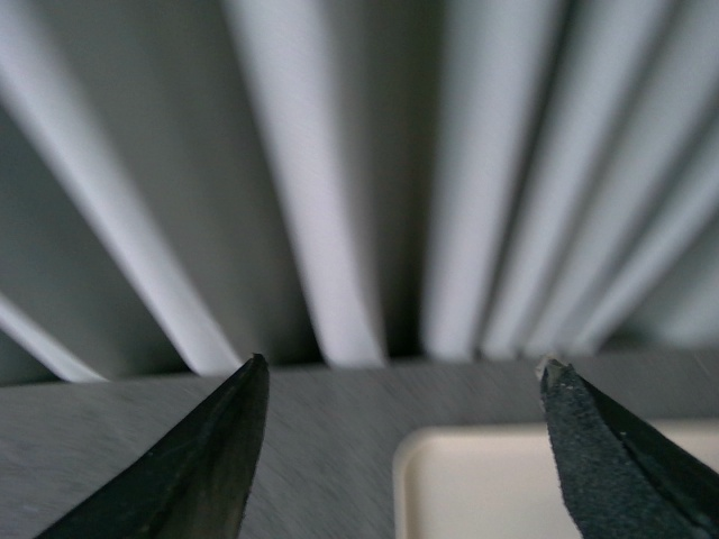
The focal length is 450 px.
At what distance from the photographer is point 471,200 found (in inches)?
10.58

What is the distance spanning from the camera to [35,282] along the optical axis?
341mm

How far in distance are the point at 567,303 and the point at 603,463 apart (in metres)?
0.316

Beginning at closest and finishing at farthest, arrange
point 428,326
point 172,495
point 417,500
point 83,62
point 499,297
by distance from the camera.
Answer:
point 172,495, point 83,62, point 417,500, point 499,297, point 428,326

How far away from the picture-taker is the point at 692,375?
0.379 meters

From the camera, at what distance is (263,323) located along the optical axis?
41.8 centimetres

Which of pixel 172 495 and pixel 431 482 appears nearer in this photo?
pixel 172 495

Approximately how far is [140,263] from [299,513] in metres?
0.211

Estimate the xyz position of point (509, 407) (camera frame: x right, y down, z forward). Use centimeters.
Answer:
(12.6, 10.8, 37.1)

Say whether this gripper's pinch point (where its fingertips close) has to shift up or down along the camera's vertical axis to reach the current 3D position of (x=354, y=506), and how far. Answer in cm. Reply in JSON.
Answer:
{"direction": "down", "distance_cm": 14.7}

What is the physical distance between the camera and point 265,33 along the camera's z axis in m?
0.193

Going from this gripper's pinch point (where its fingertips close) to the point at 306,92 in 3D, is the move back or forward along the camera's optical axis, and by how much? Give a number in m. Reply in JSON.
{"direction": "forward", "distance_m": 0.112}

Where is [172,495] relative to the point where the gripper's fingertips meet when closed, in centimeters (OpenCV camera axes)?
(-3.4, 0.9, -4.0)

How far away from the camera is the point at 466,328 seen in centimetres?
37.8

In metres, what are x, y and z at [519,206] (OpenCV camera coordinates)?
(0.100, -0.044, 0.278)

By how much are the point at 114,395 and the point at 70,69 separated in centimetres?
30.0

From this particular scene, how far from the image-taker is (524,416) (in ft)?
1.194

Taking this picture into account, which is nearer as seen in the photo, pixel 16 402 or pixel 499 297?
pixel 499 297

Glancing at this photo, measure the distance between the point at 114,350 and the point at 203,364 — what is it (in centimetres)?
9.3

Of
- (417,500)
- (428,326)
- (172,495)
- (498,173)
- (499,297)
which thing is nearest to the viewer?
(172,495)

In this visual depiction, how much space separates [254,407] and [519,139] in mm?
203

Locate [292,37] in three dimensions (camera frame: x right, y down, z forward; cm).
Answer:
(-2.9, -10.4, 19.3)

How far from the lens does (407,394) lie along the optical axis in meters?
0.386

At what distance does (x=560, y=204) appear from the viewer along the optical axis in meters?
0.270

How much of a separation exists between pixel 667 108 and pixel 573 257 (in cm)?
12.5

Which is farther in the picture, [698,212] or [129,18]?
[698,212]

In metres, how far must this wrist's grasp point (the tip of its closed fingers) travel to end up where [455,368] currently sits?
0.315
